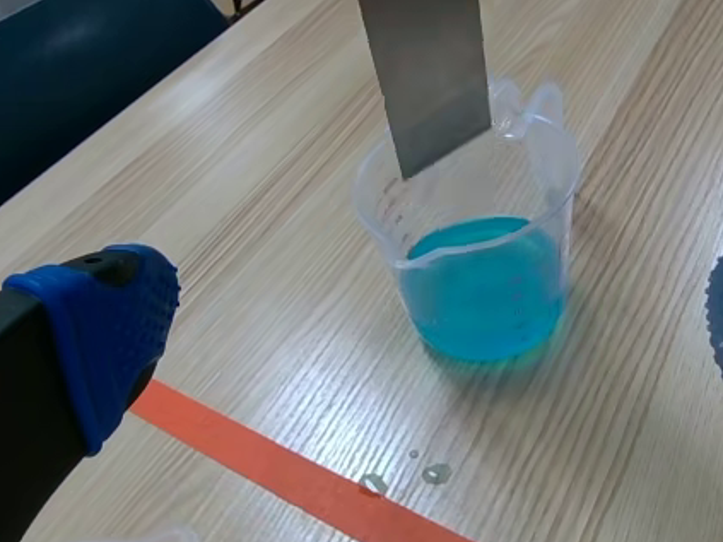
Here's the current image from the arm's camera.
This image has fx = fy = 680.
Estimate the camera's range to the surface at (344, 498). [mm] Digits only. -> 282
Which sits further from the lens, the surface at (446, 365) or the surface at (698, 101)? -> surface at (698, 101)
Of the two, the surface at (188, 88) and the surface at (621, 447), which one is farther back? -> surface at (188, 88)
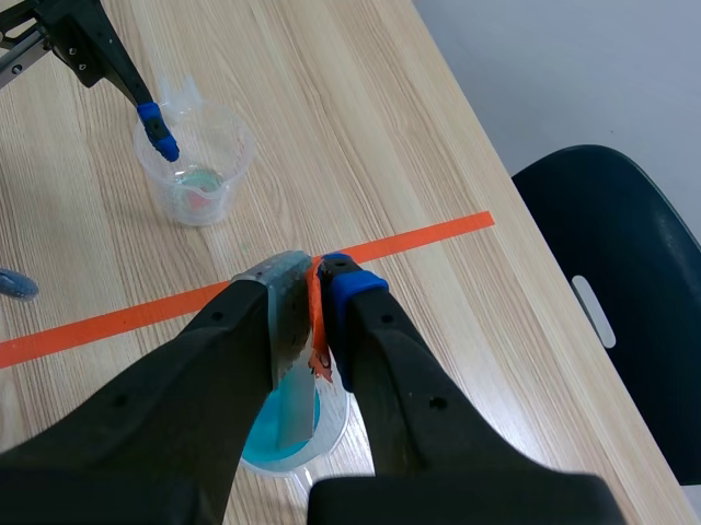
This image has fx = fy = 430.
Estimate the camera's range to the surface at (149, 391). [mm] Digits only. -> 65
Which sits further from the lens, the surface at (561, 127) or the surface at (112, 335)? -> surface at (561, 127)
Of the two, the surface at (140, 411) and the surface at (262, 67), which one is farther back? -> surface at (262, 67)
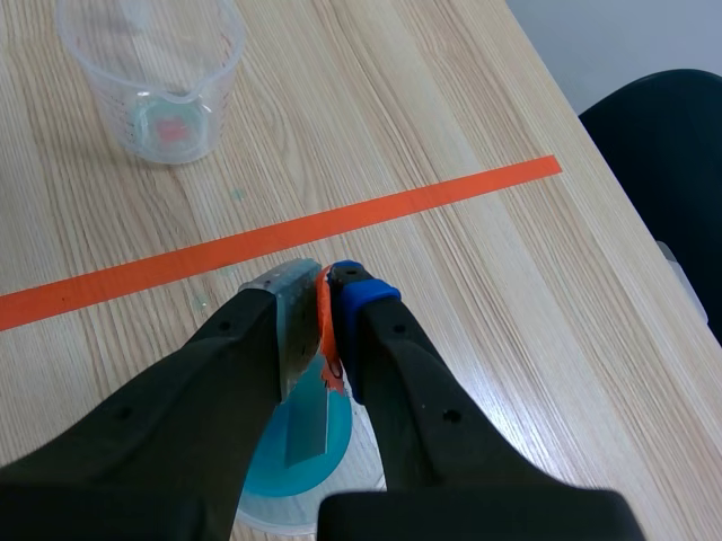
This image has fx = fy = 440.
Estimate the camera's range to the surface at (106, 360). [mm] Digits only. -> 247
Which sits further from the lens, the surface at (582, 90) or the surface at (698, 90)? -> surface at (582, 90)
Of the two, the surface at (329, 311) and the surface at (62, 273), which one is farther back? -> surface at (62, 273)
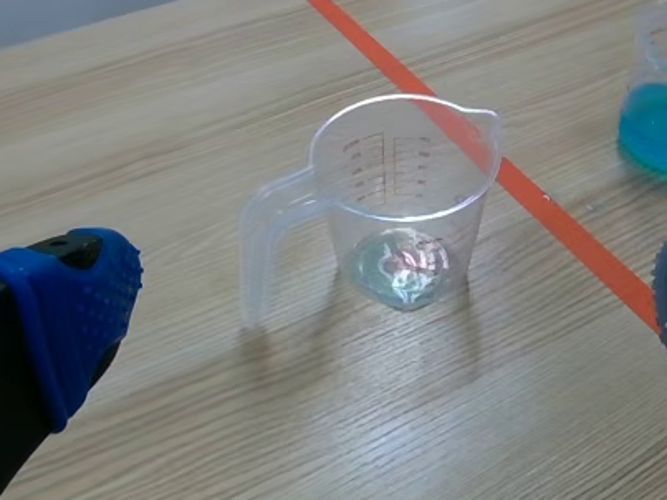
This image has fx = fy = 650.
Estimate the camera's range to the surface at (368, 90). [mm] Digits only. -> 509
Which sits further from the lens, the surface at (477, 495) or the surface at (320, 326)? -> surface at (320, 326)
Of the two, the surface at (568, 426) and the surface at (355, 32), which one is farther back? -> surface at (355, 32)
